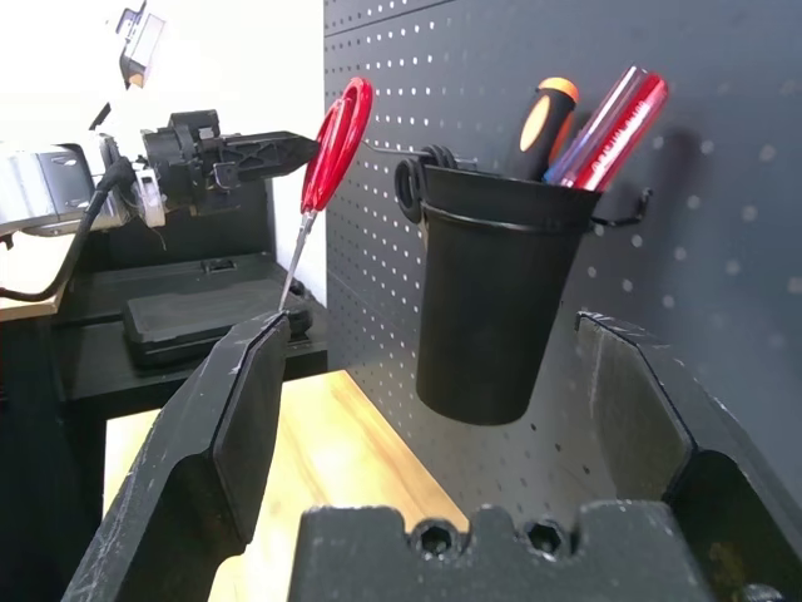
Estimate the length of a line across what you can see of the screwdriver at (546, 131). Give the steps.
True span: about 2.4 cm
Opposite edges: (523, 121), (564, 139)
Apparent span = sqrt((564 - 523)^2 + (139 - 121)^2) = 45 px
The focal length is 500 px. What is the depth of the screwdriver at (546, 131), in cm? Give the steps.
Depth = focal length * true span / apparent span = 500 * 2.4 / 45 = 26.7 cm
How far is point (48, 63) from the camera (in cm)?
95.9
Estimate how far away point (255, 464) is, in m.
0.097
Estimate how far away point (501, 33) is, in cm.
32.3
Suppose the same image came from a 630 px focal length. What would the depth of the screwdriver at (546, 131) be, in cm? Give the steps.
Depth = focal length * true span / apparent span = 630 * 2.4 / 45 = 33.6 cm
